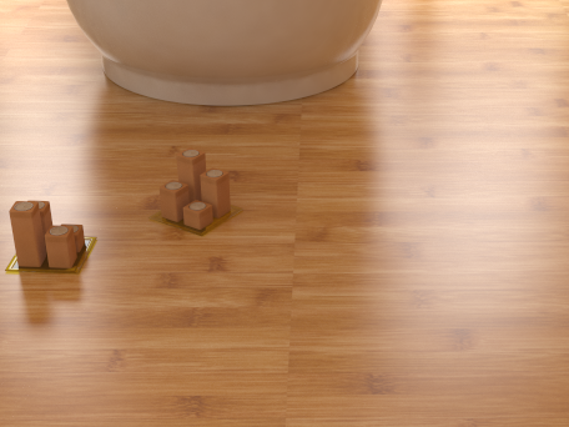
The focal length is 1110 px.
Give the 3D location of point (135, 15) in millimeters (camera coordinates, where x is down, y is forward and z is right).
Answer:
(-463, 2674, -347)

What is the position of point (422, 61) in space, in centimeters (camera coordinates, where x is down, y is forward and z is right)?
(-43, 315, 39)

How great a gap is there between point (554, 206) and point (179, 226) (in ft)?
2.64

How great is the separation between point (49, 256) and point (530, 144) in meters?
1.18

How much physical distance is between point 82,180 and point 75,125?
1.01 ft

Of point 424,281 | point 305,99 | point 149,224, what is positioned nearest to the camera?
point 424,281

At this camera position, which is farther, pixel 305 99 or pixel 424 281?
pixel 305 99

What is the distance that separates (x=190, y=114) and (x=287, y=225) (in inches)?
24.9

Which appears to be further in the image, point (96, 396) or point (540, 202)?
point (540, 202)

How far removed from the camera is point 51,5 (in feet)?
11.8

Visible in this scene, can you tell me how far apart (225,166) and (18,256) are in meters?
0.57

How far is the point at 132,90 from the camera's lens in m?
2.96

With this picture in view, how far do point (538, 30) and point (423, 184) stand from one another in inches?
44.8

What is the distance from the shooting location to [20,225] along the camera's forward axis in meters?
2.14

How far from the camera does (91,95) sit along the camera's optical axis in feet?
9.66

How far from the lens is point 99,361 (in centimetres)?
190

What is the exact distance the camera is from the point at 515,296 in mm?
2055

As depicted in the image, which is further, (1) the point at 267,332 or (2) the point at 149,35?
(2) the point at 149,35

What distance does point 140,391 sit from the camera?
71.9 inches

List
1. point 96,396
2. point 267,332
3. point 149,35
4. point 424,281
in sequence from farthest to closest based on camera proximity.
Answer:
point 149,35
point 424,281
point 267,332
point 96,396

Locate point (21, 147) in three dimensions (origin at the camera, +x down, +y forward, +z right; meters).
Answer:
(-0.15, 2.66, -0.61)

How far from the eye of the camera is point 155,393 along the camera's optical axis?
1820 millimetres

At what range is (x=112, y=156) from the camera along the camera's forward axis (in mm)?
2617
